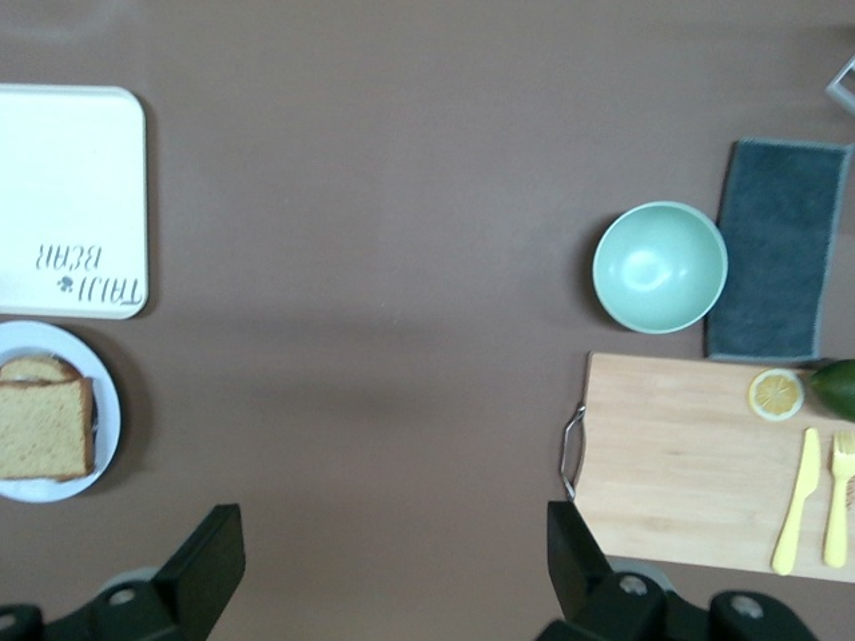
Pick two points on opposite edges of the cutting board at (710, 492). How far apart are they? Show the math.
Physical span ≈ 23.6 cm
Edges: (702, 564), (725, 364)
Apparent span = √((725 − 702)² + (564 − 364)²) = 201 px
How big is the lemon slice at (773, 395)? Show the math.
Physical span ≈ 5.9 cm
Edges: (748, 395), (803, 395)
Apparent span = 803 − 748 = 55 px
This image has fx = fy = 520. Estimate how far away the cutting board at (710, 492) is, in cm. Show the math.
Distance = focal length × physical span ÷ apparent span = 520 × 23.6 ÷ 201 = 61.1 cm
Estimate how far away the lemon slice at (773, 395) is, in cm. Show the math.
Distance = focal length × physical span ÷ apparent span = 520 × 5.9 ÷ 55 = 55.8 cm
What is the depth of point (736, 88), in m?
0.551
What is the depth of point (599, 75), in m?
0.559
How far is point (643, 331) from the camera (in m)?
0.585
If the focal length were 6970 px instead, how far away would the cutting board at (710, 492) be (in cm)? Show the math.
Distance = focal length × physical span ÷ apparent span = 6970 × 23.6 ÷ 201 = 818.4 cm
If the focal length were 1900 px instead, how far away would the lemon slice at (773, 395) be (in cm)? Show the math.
Distance = focal length × physical span ÷ apparent span = 1900 × 5.9 ÷ 55 = 203.8 cm
